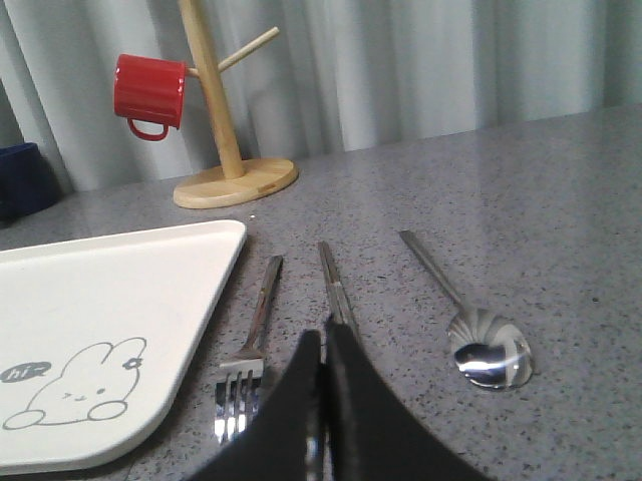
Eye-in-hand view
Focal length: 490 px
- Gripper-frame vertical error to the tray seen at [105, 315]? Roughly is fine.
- Down: 4 in.
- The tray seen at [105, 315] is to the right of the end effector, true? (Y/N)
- N
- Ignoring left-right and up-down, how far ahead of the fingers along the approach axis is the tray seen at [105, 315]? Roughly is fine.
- Approx. 8 in.
